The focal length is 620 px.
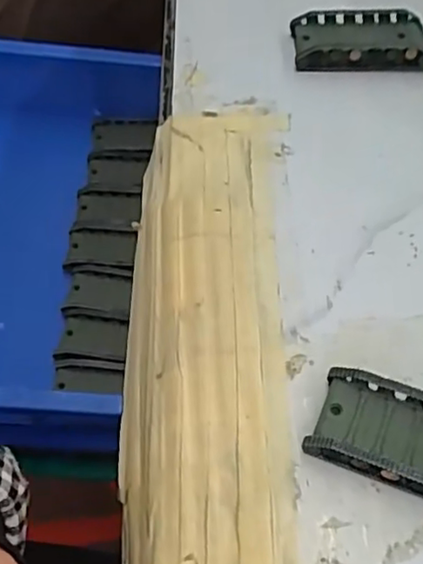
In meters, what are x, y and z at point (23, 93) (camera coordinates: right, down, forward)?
(-0.180, -0.179, 0.631)

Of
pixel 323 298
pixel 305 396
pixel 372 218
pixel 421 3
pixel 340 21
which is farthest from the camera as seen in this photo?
pixel 421 3

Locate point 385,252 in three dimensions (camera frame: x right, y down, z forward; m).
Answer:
(0.097, -0.016, 0.348)

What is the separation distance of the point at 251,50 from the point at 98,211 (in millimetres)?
212

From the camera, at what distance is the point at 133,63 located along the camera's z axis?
23.70 inches

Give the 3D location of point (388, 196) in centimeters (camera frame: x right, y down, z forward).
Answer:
(10.5, -5.0, 37.1)

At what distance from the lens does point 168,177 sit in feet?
1.252

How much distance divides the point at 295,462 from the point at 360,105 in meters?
0.260

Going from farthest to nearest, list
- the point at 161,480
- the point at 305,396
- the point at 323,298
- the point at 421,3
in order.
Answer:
the point at 421,3 → the point at 323,298 → the point at 305,396 → the point at 161,480

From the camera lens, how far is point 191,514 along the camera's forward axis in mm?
252

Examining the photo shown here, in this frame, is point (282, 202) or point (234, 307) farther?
point (282, 202)

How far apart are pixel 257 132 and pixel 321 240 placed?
92 mm

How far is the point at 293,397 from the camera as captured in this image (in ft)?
0.964

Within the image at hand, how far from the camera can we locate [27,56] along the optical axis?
1.983ft

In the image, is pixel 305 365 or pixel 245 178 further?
pixel 245 178

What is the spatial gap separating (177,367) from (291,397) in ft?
0.186

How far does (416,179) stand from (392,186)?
1.6 cm

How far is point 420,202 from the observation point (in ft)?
1.210

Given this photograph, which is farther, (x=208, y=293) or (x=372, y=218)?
(x=372, y=218)

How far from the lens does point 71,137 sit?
65.1 cm

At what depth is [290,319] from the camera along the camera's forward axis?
0.318m

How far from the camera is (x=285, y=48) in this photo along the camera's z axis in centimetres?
45.2

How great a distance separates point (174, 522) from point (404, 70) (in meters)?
0.339
